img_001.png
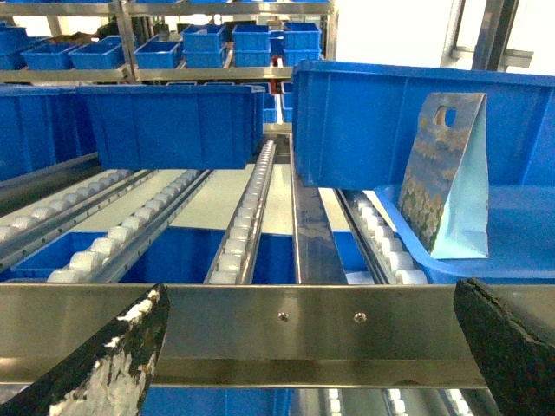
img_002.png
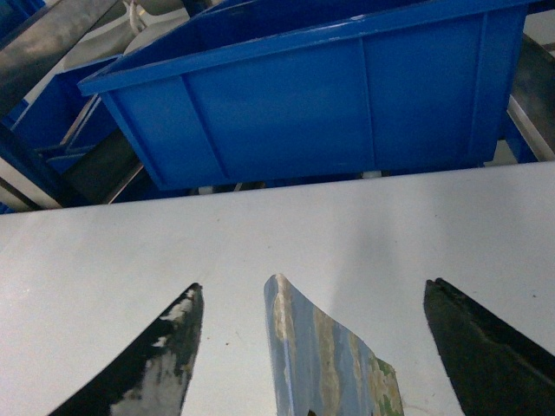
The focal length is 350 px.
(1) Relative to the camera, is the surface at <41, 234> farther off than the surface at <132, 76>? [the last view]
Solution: Yep
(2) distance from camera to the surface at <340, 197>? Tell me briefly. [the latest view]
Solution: Estimated at 35.0 cm.
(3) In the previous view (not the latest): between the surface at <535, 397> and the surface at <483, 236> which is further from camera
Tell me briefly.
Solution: The farther one is the surface at <483, 236>.
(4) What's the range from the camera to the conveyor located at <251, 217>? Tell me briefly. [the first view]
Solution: Close to 47.0 cm.
